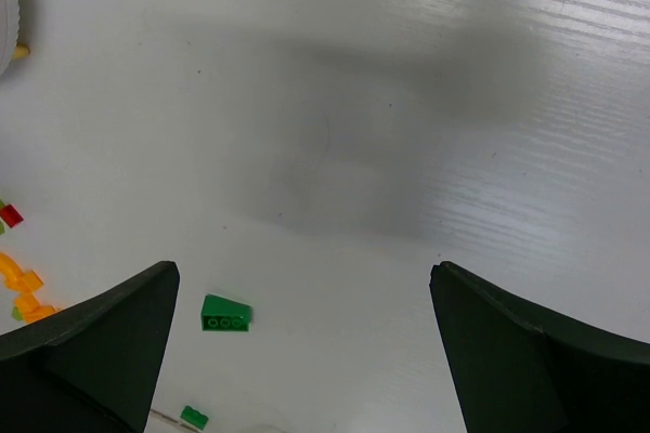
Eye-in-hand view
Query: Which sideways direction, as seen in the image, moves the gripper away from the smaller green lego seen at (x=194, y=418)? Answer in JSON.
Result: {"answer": "right"}
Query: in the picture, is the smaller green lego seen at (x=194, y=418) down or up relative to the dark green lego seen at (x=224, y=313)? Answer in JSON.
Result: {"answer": "down"}
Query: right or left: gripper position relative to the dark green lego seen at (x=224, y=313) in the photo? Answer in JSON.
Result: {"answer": "right"}
